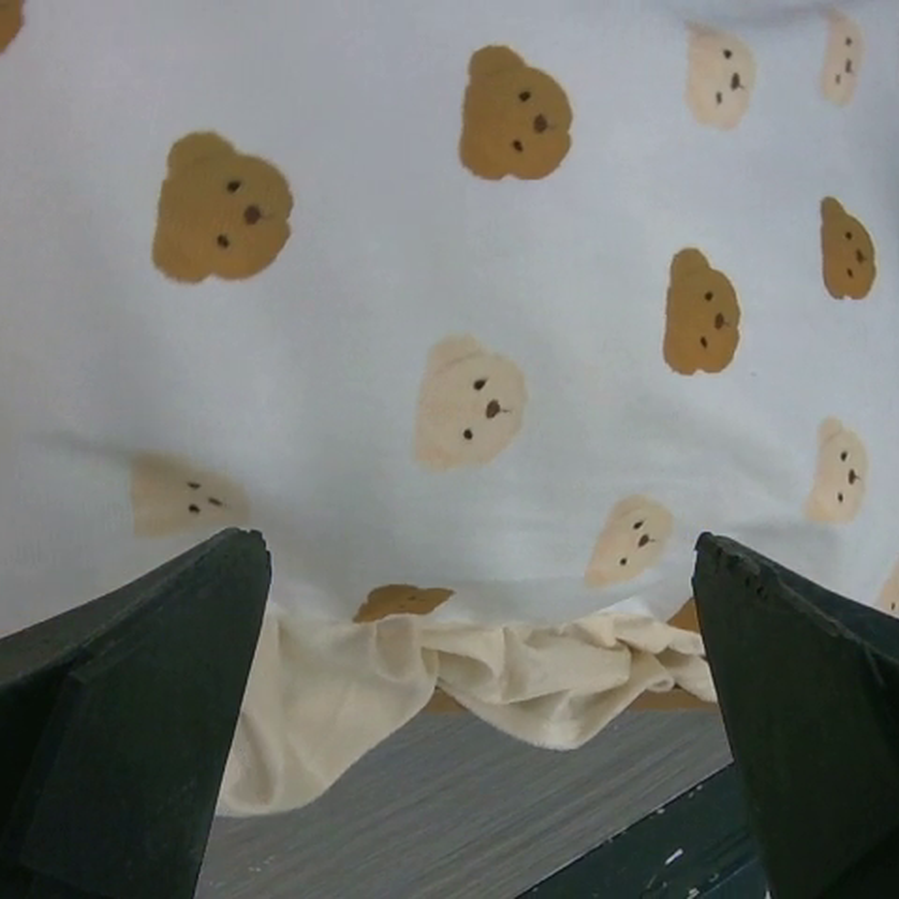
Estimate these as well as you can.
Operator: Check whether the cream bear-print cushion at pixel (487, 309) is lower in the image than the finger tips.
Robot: No.
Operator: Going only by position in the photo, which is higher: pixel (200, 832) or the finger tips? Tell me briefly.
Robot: The finger tips are higher in the photo.
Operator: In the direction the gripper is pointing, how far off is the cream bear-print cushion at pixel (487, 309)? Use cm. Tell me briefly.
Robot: Something like 8.8 centimeters.
